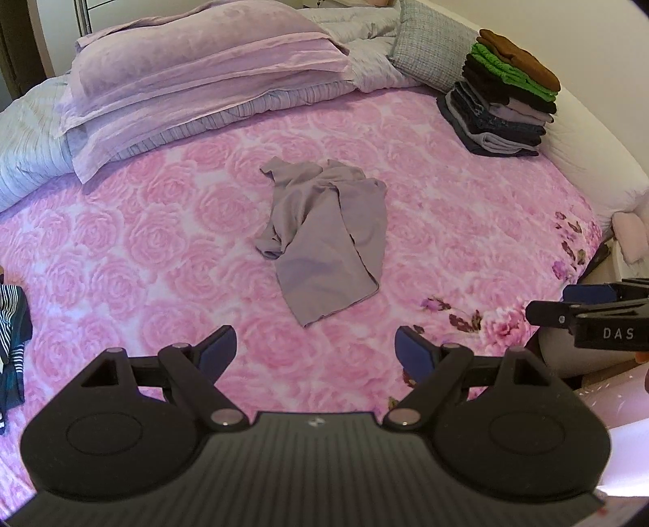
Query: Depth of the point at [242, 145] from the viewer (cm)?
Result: 66.8 centimeters
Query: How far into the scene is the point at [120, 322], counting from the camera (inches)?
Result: 16.4 inches
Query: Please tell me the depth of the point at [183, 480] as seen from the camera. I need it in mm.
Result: 38 millimeters
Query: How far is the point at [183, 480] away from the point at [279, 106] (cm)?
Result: 81.6 centimeters
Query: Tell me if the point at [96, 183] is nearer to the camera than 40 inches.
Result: Yes
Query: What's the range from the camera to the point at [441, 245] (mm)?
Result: 575 millimeters
